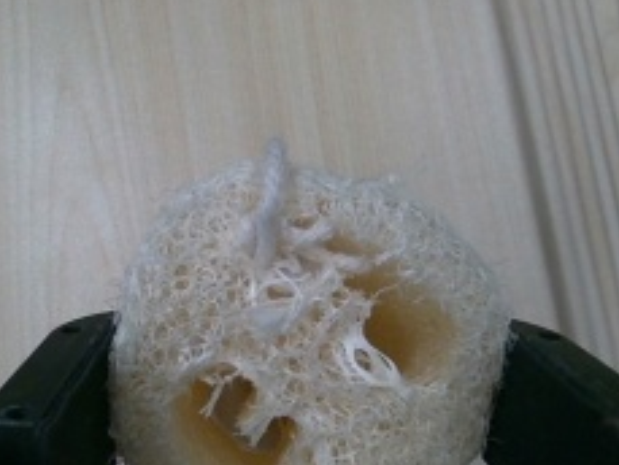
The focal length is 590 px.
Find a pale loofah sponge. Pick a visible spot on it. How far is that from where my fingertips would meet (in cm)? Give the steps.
Where the fingertips would meet: at (288, 342), depth ≈ 11.2 cm
Pale loofah sponge: at (309, 350), depth ≈ 7.1 cm
Forward = object depth − fingertip depth = 7.1 − 11.2 = -4.1 cm
Right of the fingertips ≈ -0.1 cm
Down from the fingertips ≈ -0.1 cm
Straight-line distance = √(forward² + right² + down²) = √((-4.1)² + (-0.1)² + (-0.1)²) = 4.1 cm
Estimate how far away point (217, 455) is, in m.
0.08
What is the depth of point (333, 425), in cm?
7.2
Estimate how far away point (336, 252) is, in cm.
7.1
